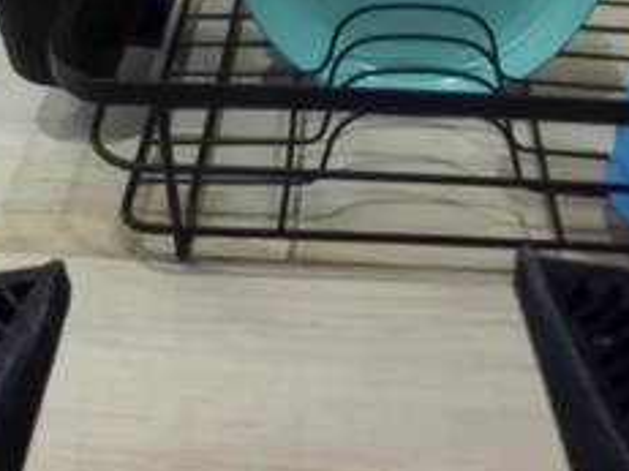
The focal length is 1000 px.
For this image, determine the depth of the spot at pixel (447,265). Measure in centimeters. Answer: about 40.5 centimeters
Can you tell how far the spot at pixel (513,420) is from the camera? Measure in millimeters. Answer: about 351 millimeters
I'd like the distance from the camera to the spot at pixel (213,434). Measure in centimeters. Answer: about 34.2 centimeters
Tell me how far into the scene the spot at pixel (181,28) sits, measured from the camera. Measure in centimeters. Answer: about 50.8 centimeters
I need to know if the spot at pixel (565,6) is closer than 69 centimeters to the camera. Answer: yes
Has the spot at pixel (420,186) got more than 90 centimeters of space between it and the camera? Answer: no
